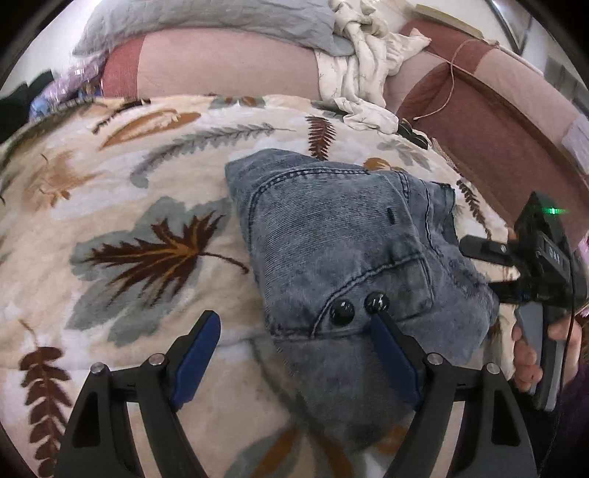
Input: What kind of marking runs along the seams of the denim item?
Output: Lines of dark stitching run along the seams of the denim item.
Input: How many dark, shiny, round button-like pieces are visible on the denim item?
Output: There are two dark, shiny, round pieces on the denim item.
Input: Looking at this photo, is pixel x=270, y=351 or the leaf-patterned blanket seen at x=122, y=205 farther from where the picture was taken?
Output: the leaf-patterned blanket seen at x=122, y=205
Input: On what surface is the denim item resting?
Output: A cream blanket with a leaf print
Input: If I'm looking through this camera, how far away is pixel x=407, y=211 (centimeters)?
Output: roughly 13.2 cm
